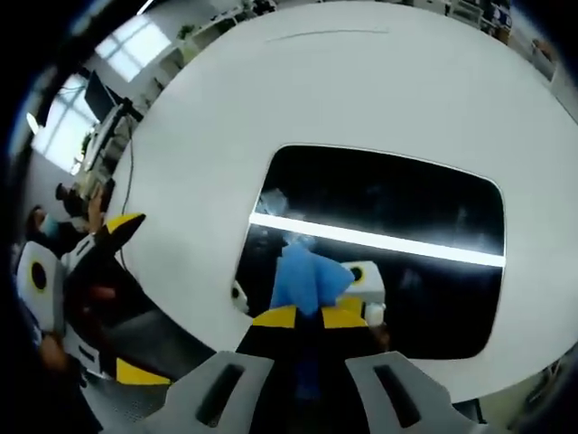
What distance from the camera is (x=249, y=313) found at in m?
0.144

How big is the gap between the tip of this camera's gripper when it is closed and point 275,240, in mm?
58

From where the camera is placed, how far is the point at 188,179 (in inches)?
8.70

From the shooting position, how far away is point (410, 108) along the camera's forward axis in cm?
16.1

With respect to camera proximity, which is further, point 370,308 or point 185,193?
point 185,193

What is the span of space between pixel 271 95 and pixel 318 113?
90 mm

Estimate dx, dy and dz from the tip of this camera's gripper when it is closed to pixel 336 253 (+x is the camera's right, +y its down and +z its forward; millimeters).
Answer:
(16, -31, 12)

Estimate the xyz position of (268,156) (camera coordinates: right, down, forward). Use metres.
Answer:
(-0.033, -0.066, 0.189)

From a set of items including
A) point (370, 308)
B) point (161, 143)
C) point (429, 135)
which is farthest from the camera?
point (161, 143)

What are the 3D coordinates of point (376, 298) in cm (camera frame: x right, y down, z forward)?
(5.3, 5.5, 11.8)

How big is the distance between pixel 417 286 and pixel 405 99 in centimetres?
20.3

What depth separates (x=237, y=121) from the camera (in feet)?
0.741

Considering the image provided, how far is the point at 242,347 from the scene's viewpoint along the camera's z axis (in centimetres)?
6.6

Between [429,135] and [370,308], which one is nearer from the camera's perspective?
[370,308]

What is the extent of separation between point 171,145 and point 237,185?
0.216 metres

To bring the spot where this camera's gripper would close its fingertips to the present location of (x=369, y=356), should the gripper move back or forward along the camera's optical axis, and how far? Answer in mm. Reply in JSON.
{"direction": "back", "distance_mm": 69}

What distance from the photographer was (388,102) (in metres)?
0.171

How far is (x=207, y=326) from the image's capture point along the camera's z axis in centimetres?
15.5

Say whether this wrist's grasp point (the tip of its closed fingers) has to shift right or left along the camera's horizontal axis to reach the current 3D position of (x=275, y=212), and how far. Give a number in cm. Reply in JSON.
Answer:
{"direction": "left", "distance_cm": 3.3}

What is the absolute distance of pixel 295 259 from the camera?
0.372 feet

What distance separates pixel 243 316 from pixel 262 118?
22.3cm

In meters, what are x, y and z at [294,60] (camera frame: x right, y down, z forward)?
(-0.009, -0.281, 0.247)

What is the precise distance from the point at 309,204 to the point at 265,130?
0.114 m

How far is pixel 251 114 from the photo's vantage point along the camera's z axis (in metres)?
0.222

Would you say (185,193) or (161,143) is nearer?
(185,193)

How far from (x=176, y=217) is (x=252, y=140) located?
0.136 meters

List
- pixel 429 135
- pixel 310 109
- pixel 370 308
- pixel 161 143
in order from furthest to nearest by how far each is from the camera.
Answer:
pixel 161 143, pixel 310 109, pixel 429 135, pixel 370 308
